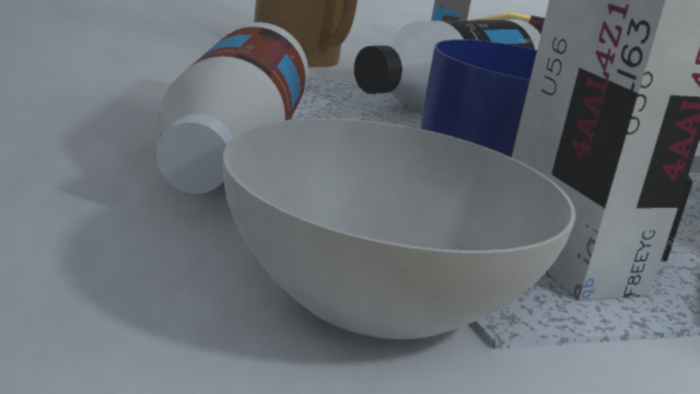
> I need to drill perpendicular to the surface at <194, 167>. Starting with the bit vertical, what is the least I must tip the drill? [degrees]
90 degrees
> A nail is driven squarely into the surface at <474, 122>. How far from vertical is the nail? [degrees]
89 degrees
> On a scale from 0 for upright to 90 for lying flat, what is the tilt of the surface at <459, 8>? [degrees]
0 degrees
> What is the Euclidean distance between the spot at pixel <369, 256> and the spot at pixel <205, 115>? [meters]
0.129 m
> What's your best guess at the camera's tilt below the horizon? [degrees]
21 degrees
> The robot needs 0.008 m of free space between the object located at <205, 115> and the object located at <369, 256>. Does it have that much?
yep
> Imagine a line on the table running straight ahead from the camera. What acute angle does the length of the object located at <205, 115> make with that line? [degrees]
0 degrees
